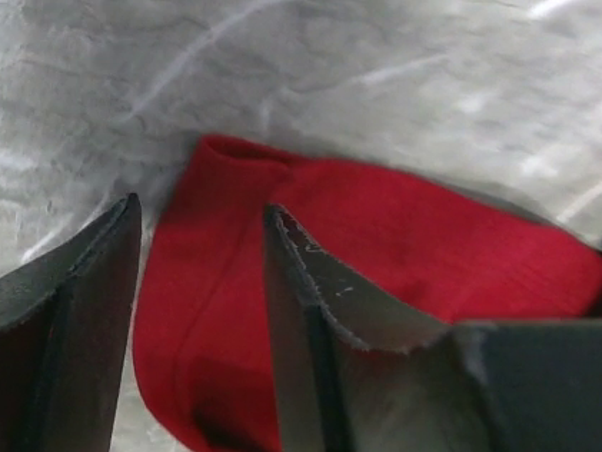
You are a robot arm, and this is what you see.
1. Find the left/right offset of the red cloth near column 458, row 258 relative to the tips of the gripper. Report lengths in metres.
0.081 m right.
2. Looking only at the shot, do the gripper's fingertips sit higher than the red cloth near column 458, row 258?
Yes.
